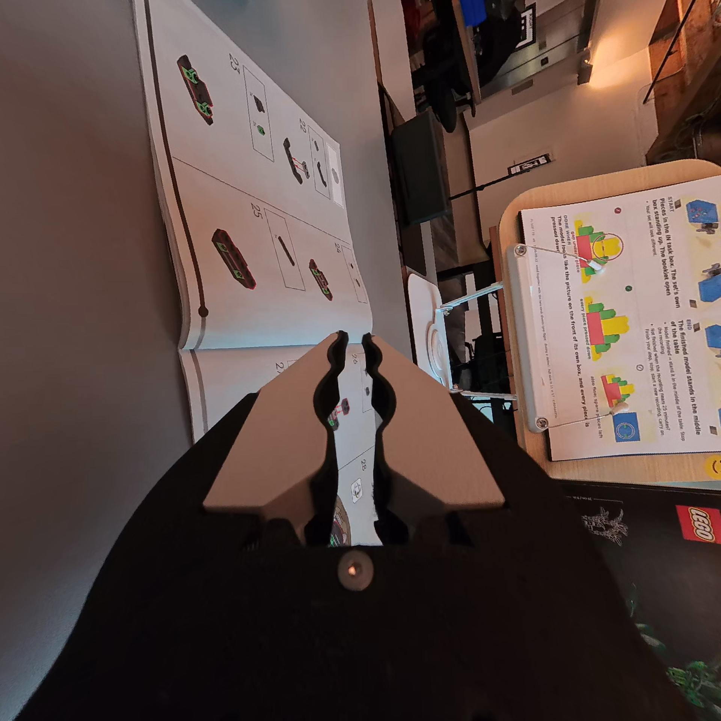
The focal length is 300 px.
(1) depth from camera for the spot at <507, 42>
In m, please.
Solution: 2.310 m
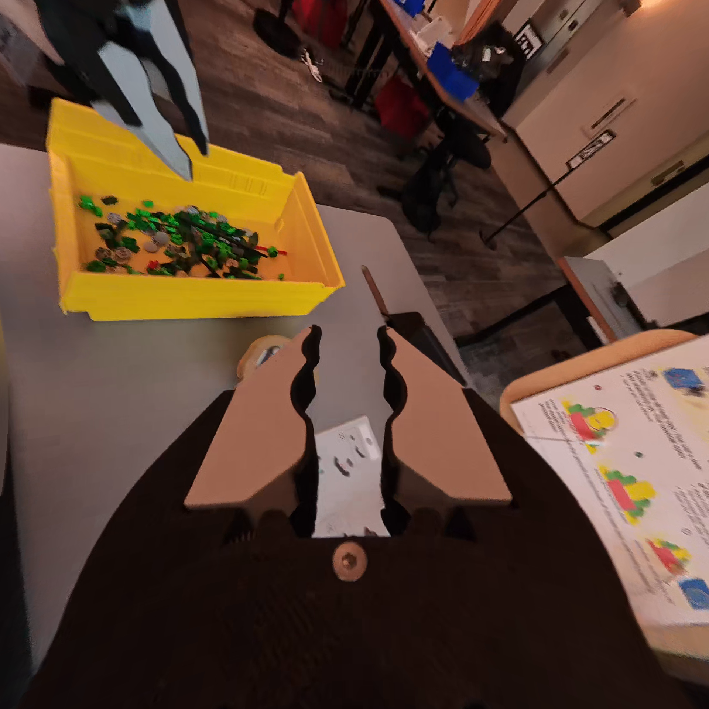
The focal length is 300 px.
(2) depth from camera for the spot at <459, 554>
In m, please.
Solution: 0.051 m
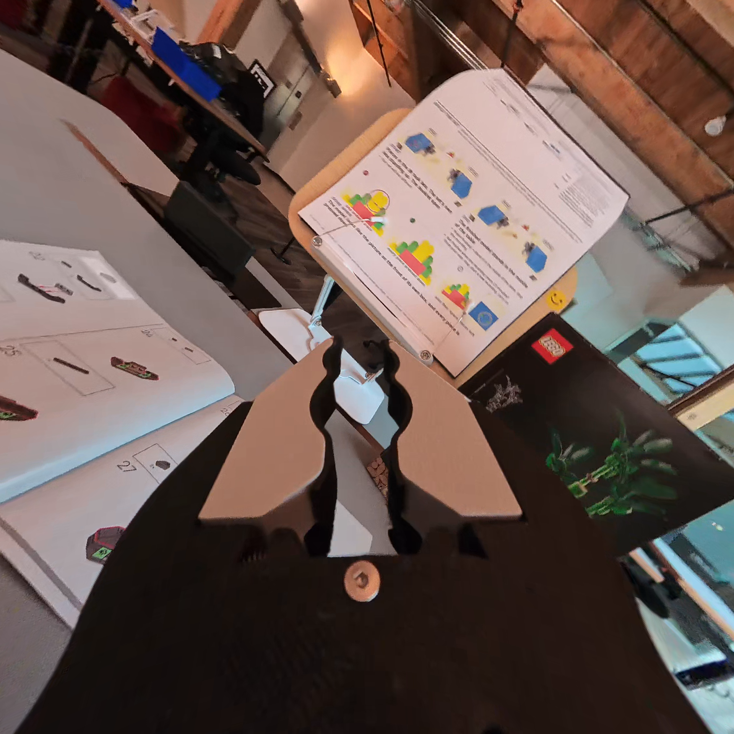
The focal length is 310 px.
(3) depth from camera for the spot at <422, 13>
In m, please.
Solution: 3.515 m
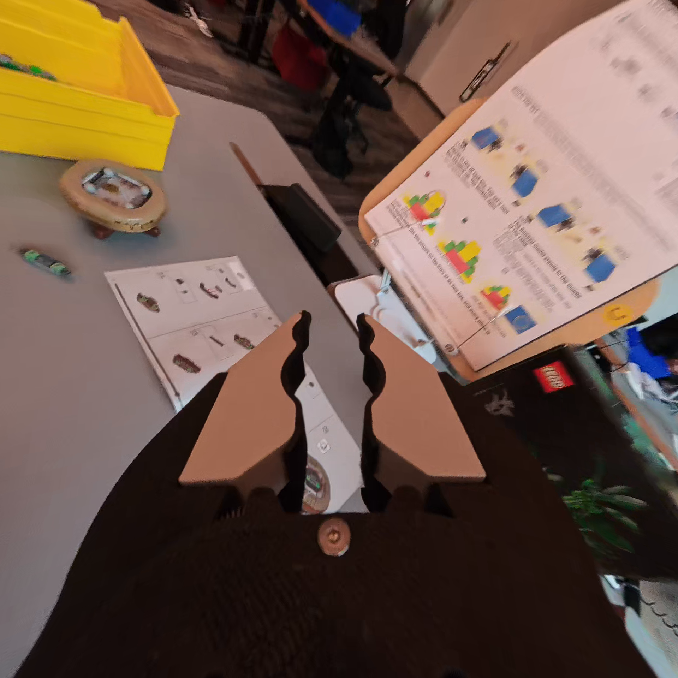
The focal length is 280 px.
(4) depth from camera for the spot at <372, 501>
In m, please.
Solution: 0.367 m
